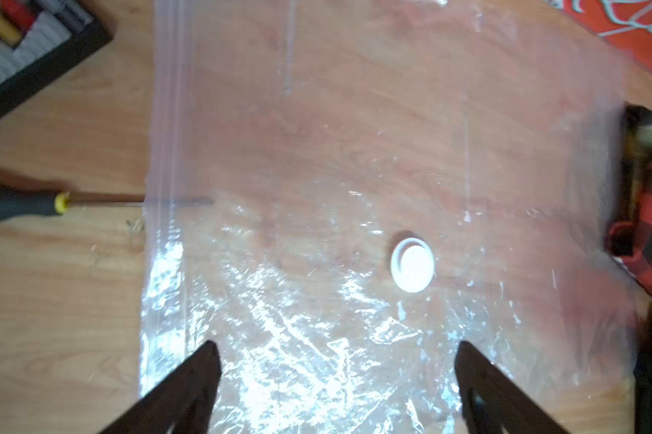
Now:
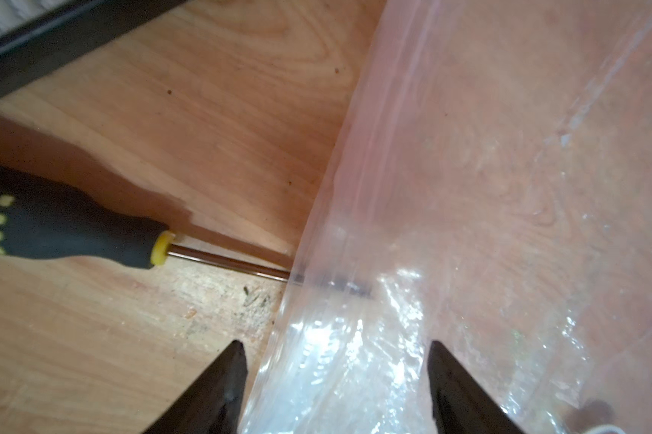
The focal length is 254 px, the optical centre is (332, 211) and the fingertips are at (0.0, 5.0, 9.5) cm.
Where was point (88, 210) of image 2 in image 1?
[7, 192]
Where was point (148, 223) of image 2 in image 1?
[48, 192]
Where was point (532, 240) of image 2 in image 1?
[299, 146]
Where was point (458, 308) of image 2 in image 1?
[275, 197]
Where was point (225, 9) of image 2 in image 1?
[73, 81]
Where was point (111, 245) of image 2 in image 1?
[28, 204]
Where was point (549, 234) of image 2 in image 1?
[308, 141]
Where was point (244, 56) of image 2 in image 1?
[90, 99]
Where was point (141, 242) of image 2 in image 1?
[46, 200]
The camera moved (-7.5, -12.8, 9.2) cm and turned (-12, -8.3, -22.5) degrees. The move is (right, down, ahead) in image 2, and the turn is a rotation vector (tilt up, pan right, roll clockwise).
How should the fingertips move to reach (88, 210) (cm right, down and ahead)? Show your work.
Same point in image 1: (7, 192)
Lens distortion: small
Corrected for the turn = (7, 192) rotated by (12, 8.3, 22.5) degrees = (105, 35)
Shift in y = 35 − 210 = -175 px
Pixels from centre = 35 − 211 = -176 px
Depth = (focal length × move down − pixels from centre × move ahead) ÷ shift = (254 × (-12.8) − (-176) × 9.2) ÷ (-175) = (-3251.2 − (-1619.2)) ÷ (-175) = -1632 ÷ (-175) = 9.3 cm
Right of the camera = (x − centre x) × depth ÷ focal length = (88 − 332) × 9.3 ÷ 254 = -8.9 cm
Down from the camera = (y − centre y) × depth ÷ focal length = (210 − 211) × 9.3 ÷ 254 = 0.0 cm
From the fingertips = (right, down, depth) − fingertips = (-8.9, 0.0, 9.3) − (0.0, 5.0, 9.5) = (-8.9, -5.0, -0.2) cm
Between the fingers? no
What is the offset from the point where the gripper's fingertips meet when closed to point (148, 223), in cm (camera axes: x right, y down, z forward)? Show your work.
Same point in image 1: (48, 192)
Lens distortion: small
Corrected for the turn = (48, 192) rotated by (12, 8.3, 22.5) degrees = (137, 48)
Shift in y = 48 − 223 = -175 px
Pixels from centre = 48 − 211 = -163 px
Depth = (focal length × move down − pixels from centre × move ahead) ÷ shift = (254 × (-12.8) − (-163) × 9.2) ÷ (-175) = (-3251.2 − (-1499.6)) ÷ (-175) = -1751.6 ÷ (-175) = 10.0 cm
Right of the camera = (x − centre x) × depth ÷ focal length = (148 − 332) × 10.0 ÷ 254 = -7.2 cm
Down from the camera = (y − centre y) × depth ÷ focal length = (223 − 211) × 10.0 ÷ 254 = 0.5 cm
From the fingertips = (right, down, depth) − fingertips = (-7.2, 0.5, 10.0) − (0.0, 5.0, 9.5) = (-7.2, -4.5, 0.5) cm
Between the fingers? no
